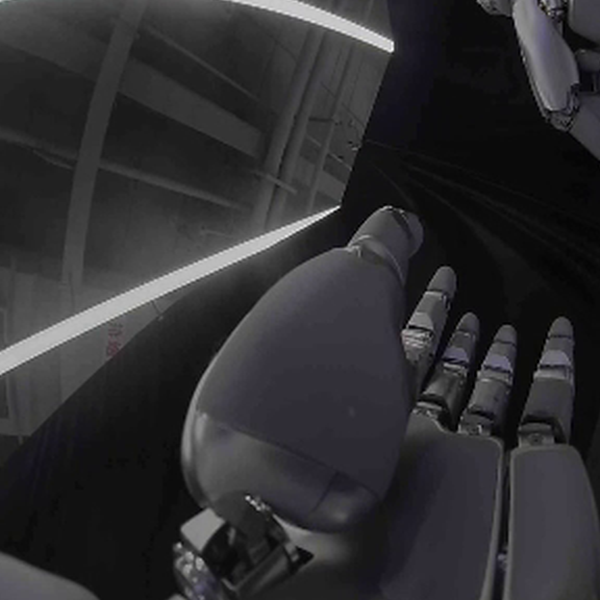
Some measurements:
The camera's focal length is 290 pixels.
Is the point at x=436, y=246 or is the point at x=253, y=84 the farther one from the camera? point at x=253, y=84
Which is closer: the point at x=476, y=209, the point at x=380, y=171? point at x=476, y=209
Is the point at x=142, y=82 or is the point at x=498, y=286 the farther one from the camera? point at x=142, y=82
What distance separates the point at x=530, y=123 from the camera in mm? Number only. 796
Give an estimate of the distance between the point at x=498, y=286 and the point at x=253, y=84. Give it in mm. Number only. 2433
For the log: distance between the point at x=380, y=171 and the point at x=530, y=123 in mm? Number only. 692
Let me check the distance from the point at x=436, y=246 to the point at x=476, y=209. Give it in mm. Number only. 214
